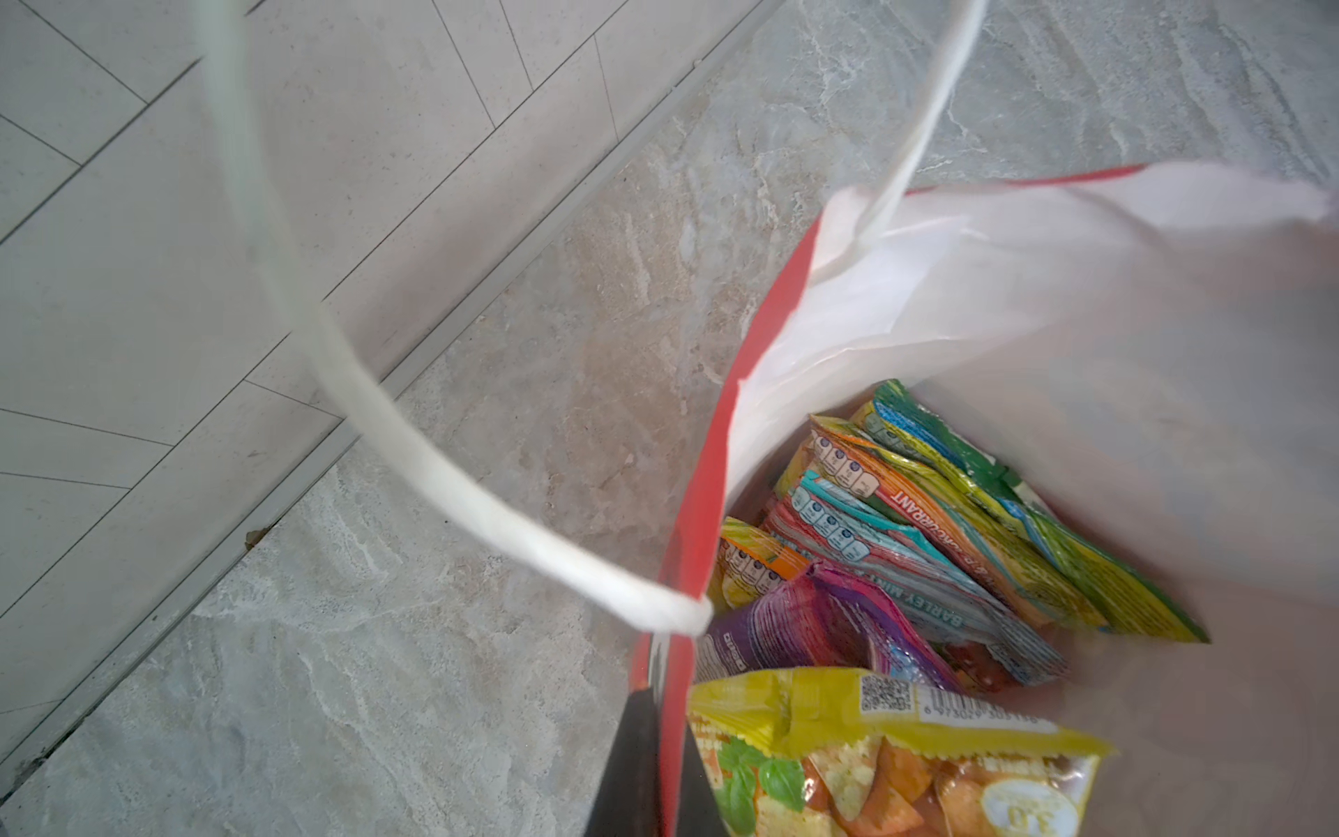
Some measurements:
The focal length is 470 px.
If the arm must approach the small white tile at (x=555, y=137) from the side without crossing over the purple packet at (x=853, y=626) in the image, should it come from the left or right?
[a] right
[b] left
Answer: b
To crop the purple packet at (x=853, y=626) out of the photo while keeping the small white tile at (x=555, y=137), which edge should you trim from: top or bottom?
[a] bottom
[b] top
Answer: a
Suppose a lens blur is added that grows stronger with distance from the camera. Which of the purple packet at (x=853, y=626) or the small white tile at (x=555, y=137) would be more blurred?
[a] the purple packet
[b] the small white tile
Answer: b
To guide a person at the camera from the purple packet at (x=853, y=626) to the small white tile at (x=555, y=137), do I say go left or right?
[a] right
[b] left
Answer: b
